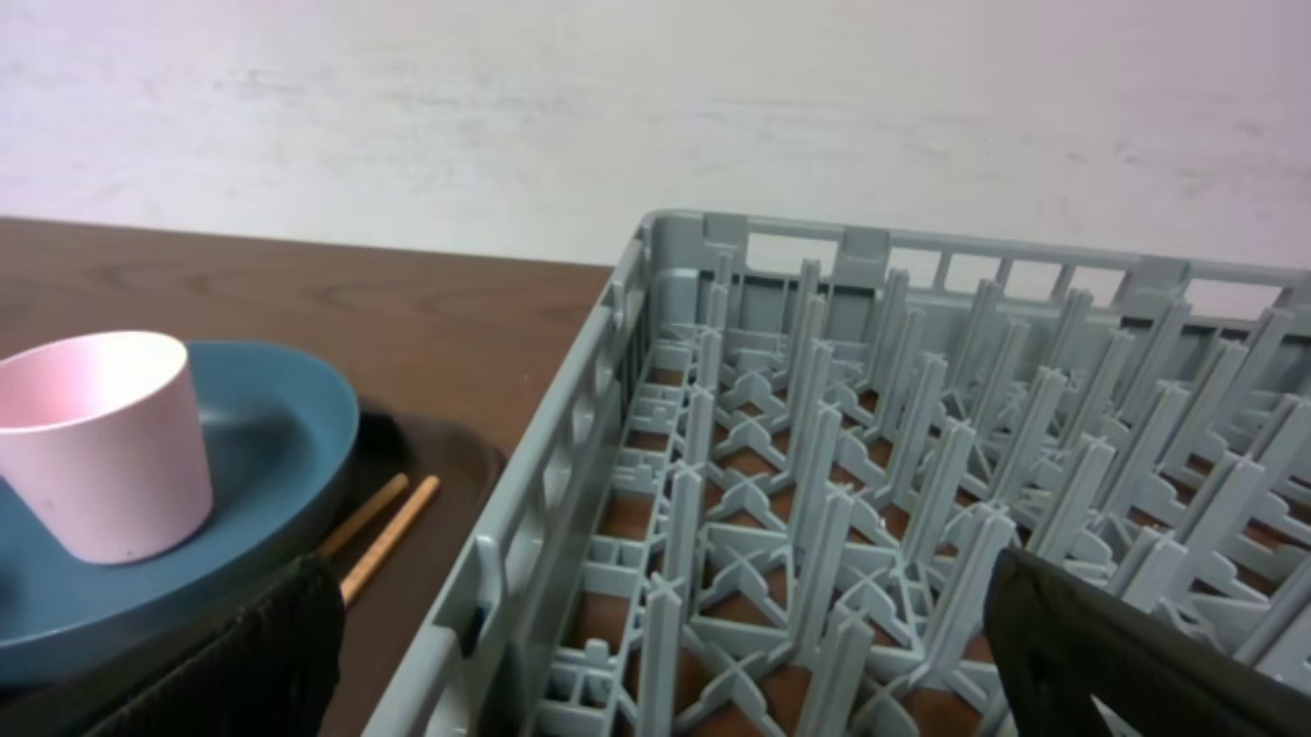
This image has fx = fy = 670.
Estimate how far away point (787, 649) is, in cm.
26.4
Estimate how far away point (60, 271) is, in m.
0.56
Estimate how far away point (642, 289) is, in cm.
41.7
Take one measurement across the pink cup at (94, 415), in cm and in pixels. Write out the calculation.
True span ≈ 10.1 cm
Edge pixels: (81, 336), (120, 562)
Span in the image = √((120 − 81)² + (562 − 336)²) = 229 px
